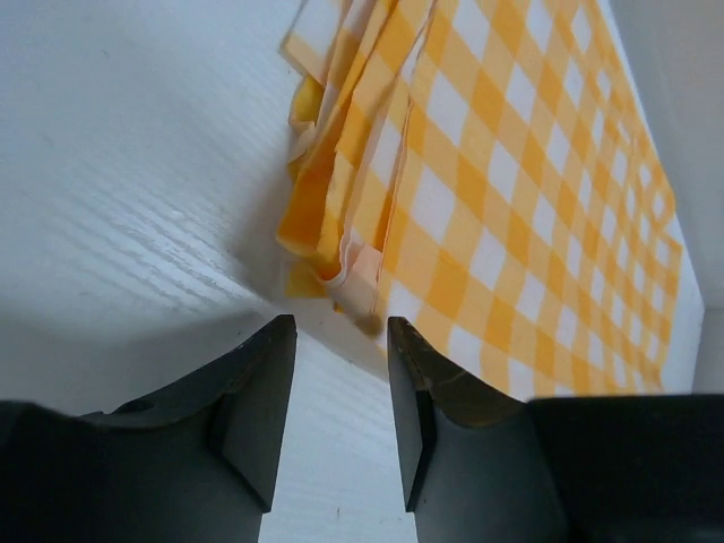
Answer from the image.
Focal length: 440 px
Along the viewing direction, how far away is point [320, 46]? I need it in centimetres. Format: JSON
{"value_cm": 16.6}
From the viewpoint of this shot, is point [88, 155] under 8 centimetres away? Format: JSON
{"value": false}
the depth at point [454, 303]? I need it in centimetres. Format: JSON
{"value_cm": 21.4}
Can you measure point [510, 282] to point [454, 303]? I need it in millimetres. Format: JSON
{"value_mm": 58}
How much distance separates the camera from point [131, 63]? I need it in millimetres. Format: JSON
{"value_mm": 126}
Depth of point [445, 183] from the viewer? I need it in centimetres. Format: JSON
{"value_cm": 21.1}
